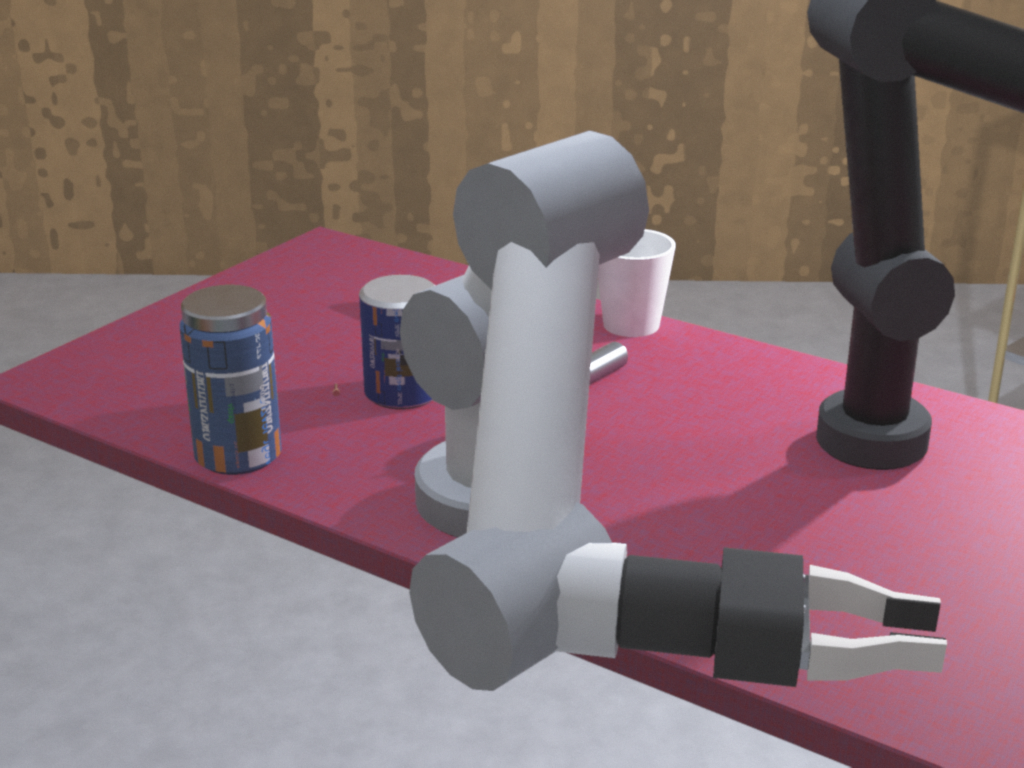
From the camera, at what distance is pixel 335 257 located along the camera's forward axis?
69.00 inches

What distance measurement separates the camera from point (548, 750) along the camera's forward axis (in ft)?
7.414

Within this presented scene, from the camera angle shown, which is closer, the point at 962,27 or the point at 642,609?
the point at 642,609

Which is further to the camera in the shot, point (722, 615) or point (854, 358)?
point (854, 358)

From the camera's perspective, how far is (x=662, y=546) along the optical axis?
3.958ft

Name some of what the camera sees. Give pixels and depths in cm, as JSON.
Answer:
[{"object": "cup", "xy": [636, 286], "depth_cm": 152.3}, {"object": "can", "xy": [385, 343], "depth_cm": 138.2}]

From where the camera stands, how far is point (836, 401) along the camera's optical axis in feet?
4.443

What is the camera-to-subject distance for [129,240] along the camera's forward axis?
3858mm

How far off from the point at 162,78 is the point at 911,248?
9.085ft

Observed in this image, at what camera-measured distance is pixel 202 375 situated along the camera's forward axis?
1.261 metres

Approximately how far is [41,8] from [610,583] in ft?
10.053

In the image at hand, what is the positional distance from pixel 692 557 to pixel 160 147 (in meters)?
2.841

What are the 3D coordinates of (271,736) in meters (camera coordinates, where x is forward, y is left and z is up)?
(2.288, 0.367, -0.538)

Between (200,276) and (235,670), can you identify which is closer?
(235,670)

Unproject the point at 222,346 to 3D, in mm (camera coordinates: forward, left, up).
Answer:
(1244, 240, 31)

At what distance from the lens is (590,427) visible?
54.49 inches

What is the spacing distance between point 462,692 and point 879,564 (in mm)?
1301

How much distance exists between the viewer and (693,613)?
95.9 centimetres
